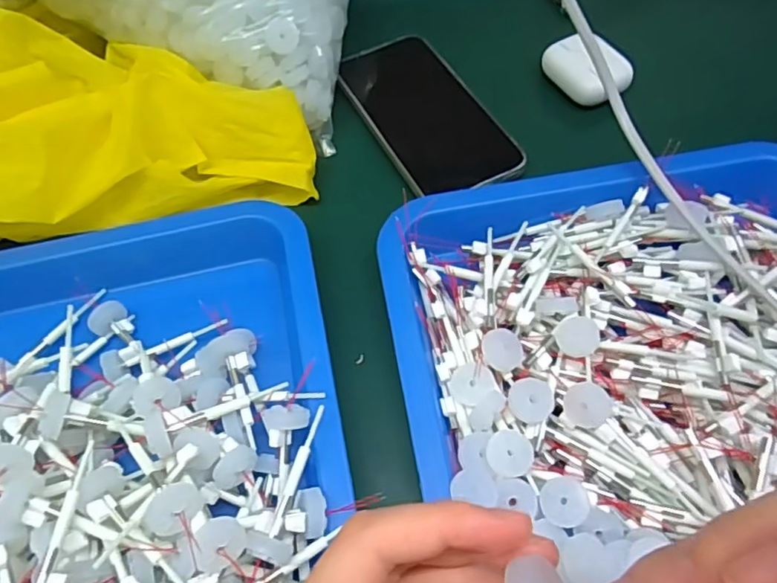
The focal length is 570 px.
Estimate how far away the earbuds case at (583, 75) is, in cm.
40.2
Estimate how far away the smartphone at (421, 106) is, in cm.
39.8
